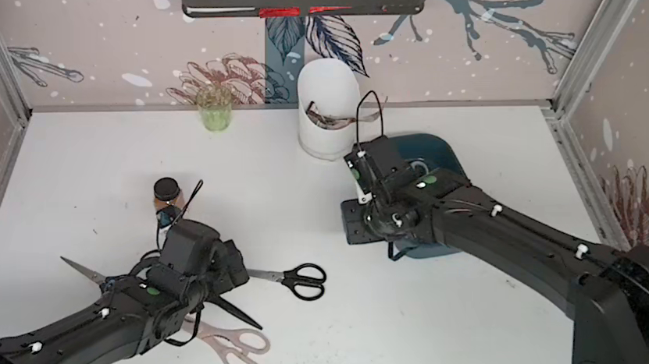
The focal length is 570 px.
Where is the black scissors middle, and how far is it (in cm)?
(306, 279), 96.5 cm
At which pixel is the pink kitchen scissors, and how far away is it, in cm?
(236, 348), 89.4 cm
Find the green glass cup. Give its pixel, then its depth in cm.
(215, 119), 114.7 cm
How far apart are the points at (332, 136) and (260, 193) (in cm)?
17.6
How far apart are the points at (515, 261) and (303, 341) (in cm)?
43.7
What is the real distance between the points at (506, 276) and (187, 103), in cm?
84.7
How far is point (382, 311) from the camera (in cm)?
93.2
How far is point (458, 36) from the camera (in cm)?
117.7
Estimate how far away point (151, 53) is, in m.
1.185
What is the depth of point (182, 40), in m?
1.161
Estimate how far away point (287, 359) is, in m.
0.884
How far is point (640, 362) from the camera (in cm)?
46.8
